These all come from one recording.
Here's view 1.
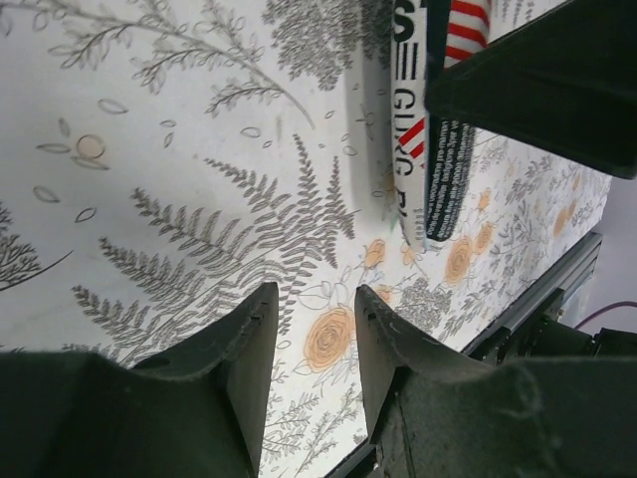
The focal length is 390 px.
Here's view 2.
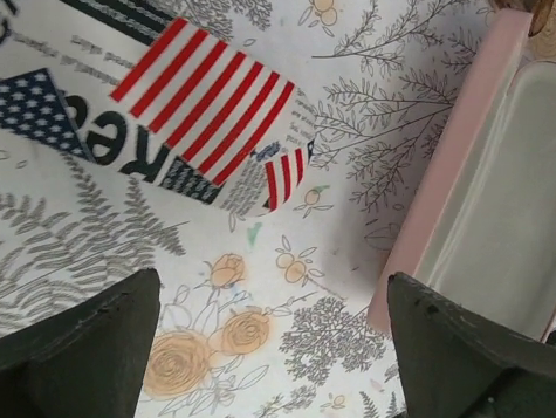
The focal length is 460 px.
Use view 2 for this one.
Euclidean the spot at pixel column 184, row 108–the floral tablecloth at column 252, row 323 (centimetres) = 13.0
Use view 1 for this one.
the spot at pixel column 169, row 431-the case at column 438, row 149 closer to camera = spot at pixel column 169, row 431
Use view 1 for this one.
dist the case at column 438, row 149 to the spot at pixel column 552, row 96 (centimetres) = 4.7
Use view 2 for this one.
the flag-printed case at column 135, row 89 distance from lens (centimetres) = 15.4
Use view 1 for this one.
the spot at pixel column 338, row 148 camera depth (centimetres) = 19.1
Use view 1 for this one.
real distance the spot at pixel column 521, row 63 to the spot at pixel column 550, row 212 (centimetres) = 37.2
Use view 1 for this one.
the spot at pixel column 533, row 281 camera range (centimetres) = 48.5
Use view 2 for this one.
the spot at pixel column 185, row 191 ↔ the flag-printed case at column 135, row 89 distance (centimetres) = 4.2
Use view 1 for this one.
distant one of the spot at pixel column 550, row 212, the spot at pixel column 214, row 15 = spot at pixel column 550, row 212
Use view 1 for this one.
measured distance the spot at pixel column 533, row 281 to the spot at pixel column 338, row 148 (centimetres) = 40.3
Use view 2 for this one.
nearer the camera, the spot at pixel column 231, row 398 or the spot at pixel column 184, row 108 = spot at pixel column 184, row 108
